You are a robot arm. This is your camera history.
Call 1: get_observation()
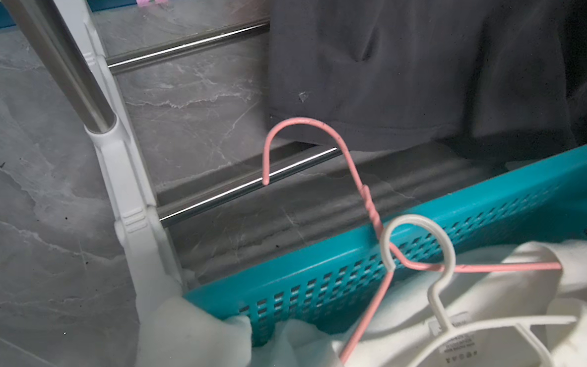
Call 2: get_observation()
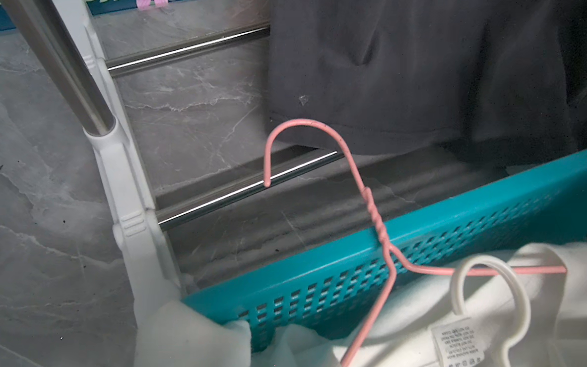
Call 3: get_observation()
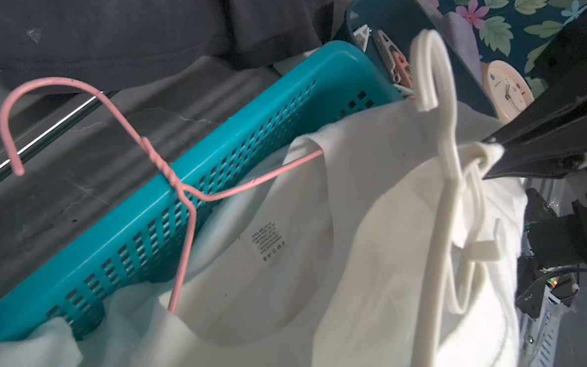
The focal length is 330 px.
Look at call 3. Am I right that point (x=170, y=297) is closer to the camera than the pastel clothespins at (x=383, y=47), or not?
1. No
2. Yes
2.

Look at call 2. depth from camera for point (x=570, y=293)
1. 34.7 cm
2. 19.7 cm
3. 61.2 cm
2.

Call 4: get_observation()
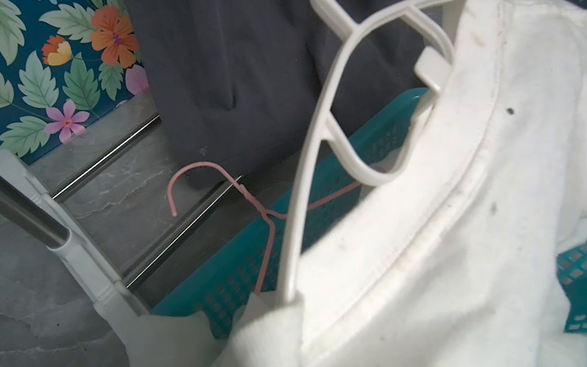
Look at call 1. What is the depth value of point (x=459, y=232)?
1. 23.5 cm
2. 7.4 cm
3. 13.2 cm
1.

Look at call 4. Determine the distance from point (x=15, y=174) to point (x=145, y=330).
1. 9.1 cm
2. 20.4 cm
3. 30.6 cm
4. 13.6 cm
3.

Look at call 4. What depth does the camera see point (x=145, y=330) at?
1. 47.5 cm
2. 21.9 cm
2.

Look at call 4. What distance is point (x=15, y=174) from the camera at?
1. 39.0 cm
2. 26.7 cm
1.

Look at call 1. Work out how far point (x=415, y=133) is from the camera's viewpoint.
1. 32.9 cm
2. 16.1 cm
1.

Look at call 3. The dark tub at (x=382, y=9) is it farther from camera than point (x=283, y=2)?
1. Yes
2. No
1.

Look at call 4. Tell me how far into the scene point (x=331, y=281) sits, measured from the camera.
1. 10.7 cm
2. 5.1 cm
1.

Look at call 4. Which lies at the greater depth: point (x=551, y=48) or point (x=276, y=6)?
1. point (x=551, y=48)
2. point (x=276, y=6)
2.

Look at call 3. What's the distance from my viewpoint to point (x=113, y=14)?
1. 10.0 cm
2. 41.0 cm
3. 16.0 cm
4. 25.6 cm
4.

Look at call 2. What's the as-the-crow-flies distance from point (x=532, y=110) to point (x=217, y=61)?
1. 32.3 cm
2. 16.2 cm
1.

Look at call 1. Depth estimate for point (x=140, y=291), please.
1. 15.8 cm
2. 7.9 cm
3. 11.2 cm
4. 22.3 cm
4.

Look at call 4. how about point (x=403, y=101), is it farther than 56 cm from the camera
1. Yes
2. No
2.

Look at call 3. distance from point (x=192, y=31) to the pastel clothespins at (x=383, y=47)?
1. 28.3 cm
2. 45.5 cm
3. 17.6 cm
1.

